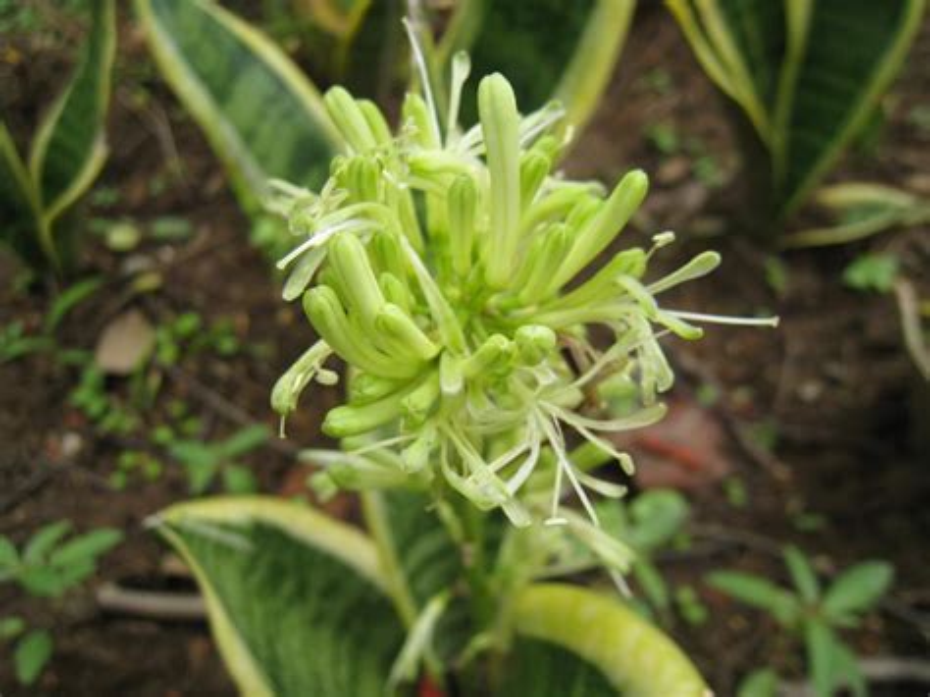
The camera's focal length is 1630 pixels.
A gripper closing on the fallen leaf near (679, 448) needs an opening of about 2.8 centimetres.
End to end, the elongated flower bud near (501, 175) spans about 3.4 centimetres.
A straight line from the fallen leaf near (679, 448) to the elongated flower bud near (501, 175) would be 18.0 centimetres long.
Comparing how far the fallen leaf near (679, 448) and the elongated flower bud near (501, 175) are from the camera, the farther is the fallen leaf.
